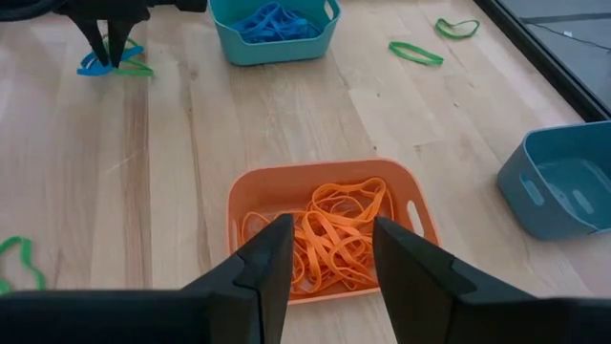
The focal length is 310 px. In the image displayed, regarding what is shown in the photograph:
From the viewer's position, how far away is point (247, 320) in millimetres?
47

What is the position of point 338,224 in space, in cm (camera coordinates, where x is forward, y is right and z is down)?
(25.1, 2.6, 4.0)

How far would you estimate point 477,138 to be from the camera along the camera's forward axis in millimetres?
368

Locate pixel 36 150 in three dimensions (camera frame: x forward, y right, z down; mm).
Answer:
(299, -264, -23)

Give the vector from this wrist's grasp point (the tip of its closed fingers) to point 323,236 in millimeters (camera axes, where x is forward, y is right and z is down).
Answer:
(141, 3, 32)

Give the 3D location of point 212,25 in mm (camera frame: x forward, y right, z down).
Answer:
(429, -132, -207)

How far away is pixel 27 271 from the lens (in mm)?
243

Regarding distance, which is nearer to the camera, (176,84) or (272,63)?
(176,84)

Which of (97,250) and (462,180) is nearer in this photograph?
(97,250)

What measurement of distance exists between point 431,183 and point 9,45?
518 mm

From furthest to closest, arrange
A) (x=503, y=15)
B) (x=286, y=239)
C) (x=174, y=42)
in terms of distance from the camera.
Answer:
1. (x=503, y=15)
2. (x=174, y=42)
3. (x=286, y=239)

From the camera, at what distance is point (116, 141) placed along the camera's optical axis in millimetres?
314

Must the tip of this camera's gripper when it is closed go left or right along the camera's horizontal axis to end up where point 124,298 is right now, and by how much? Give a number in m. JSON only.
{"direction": "left", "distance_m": 0.031}

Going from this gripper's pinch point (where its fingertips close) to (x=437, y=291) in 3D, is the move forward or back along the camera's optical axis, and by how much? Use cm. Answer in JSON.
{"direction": "back", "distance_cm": 4.4}

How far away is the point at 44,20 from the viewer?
1.312 feet

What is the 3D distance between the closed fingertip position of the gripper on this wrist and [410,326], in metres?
0.04

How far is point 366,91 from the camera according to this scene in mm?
391

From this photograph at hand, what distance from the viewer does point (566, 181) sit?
34.4cm

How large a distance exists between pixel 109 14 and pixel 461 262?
12.41 inches

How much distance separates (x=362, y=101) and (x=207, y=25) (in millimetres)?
243

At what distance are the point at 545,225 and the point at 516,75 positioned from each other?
259 millimetres

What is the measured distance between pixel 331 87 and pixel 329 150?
98 mm

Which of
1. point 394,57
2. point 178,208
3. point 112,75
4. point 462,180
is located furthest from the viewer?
point 394,57

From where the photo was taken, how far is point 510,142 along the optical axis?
36.9cm

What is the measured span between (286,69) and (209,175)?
0.586ft

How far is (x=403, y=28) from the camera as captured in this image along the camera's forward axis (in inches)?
18.66

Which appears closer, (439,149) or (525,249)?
(525,249)
